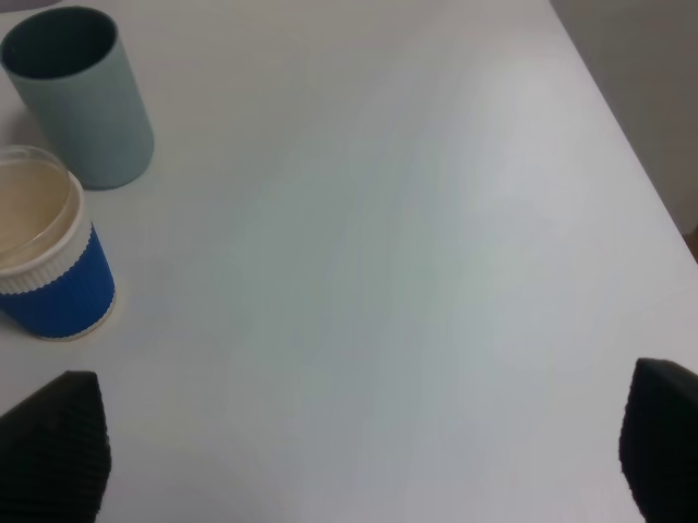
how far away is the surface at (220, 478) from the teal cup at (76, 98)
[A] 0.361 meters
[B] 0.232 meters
B
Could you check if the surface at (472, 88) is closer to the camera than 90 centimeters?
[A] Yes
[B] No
A
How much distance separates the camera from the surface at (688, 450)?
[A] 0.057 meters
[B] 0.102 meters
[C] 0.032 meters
B
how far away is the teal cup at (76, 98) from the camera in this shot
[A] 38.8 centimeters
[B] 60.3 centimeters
A
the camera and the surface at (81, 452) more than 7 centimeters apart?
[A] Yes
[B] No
A
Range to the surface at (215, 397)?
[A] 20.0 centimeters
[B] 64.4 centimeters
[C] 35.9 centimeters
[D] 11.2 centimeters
C
